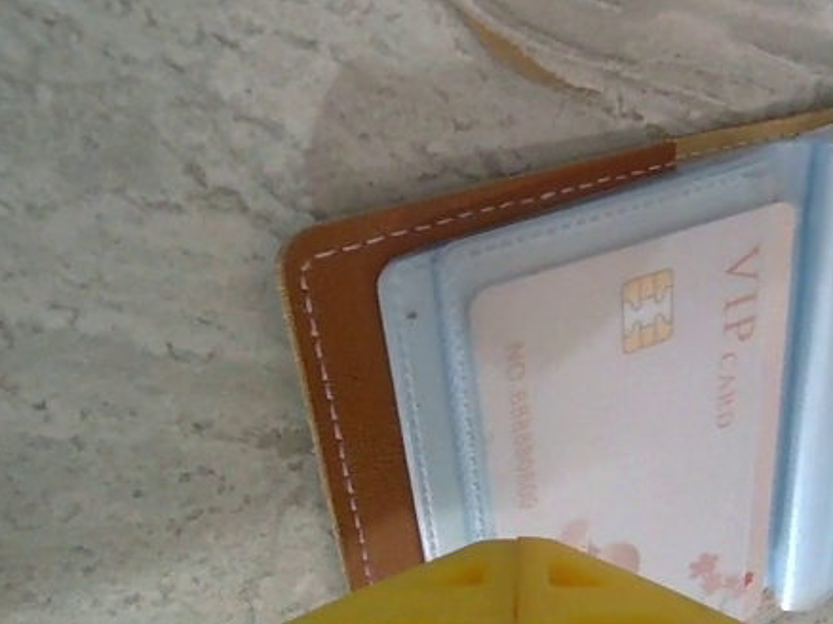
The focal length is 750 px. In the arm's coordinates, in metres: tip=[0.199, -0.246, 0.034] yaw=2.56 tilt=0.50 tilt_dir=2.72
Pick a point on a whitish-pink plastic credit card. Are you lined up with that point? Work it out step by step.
Whitish-pink plastic credit card: pixel (628, 396)
Where the gripper would land: (469, 524)
Gap right in the picture ~ 0.025 m
Gap up in the picture ~ 0.014 m
Picture right, in the arm's axes = (cos(yaw), sin(yaw)) = (cos(2.56), sin(2.56)) = (-0.836, 0.549)
Picture up, in the arm's axes = (-sin(yaw), cos(yaw)) = (-0.549, -0.836)
Move = gap right * picture right + gap up * picture up = 0.025 * (-0.836, 0.549) + 0.014 * (-0.549, -0.836) = (-0.029, 0.002) m
New position = tip + move = (0.199, -0.246) + (-0.029, 0.002) = (0.170, -0.244) m
Length of the move = sqrt((-0.029)**2 + 0.002**2) = 0.029 m
Lined up (within 0.02 m)? 0.029 >= 0.02, so no
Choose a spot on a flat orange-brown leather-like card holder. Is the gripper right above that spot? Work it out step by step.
Flat orange-brown leather-like card holder: pixel (343, 377)
Where the gripper would land: (469, 524)
Gap right in the picture ~ -0.015 m
Gap up in the picture ~ 0.025 m
Picture right, in the arm's axes = (cos(yaw), sin(yaw)) = (cos(2.56), sin(2.56)) = (-0.836, 0.549)
Picture up, in the arm's axes = (-sin(yaw), cos(yaw)) = (-0.549, -0.836)
Move = gap right * picture right + gap up * picture up = -0.015 * (-0.836, 0.549) + 0.025 * (-0.549, -0.836) = (-0.001, -0.029) m
New position = tip + move = (0.199, -0.246) + (-0.001, -0.029) = (0.198, -0.275) m
Length of the move = sqrt((-0.001)**2 + (-0.029)**2) = 0.029 m
Lined up (within 0.02 m)? 0.029 >= 0.02, so no
